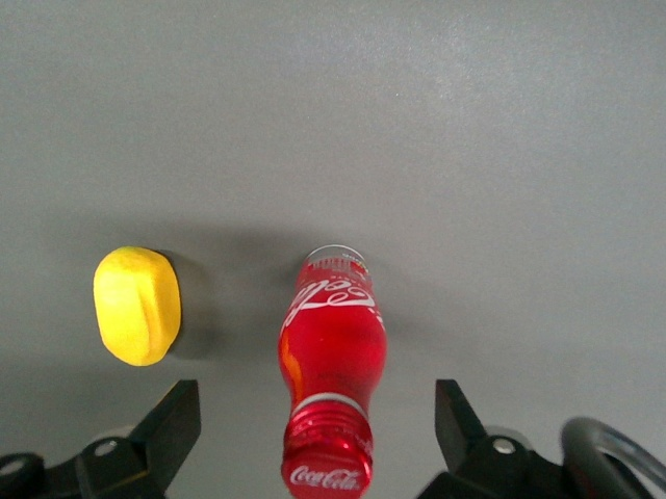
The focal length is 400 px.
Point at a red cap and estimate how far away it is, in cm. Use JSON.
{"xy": [327, 460], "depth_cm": 10.6}
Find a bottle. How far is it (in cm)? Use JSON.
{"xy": [331, 348], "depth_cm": 14.5}
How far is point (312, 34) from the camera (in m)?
0.246
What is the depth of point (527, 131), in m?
0.261
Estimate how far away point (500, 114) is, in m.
0.259
